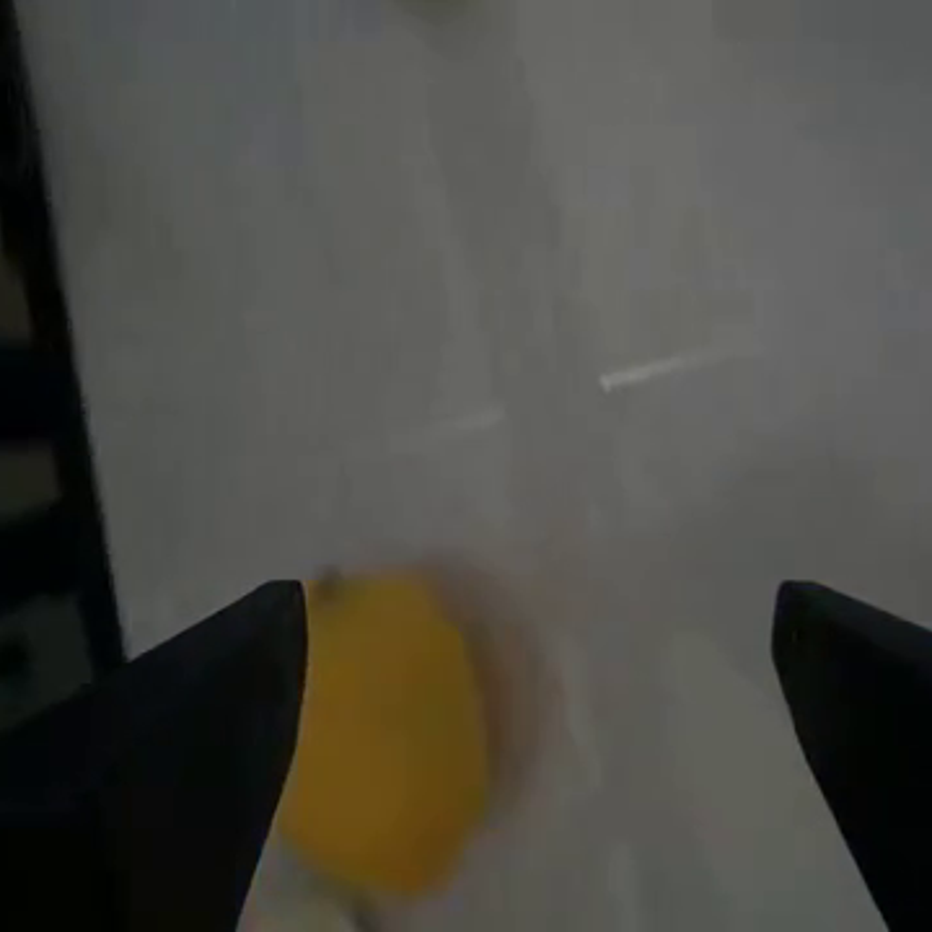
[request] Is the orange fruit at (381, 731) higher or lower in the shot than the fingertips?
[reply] The orange fruit at (381, 731) is lower in the shot.
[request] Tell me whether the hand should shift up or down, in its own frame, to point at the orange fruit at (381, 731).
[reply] Go down.
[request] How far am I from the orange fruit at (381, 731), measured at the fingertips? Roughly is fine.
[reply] 0.08 m away.
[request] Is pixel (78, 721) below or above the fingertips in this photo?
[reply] In the photo, pixel (78, 721) is below the fingertips.
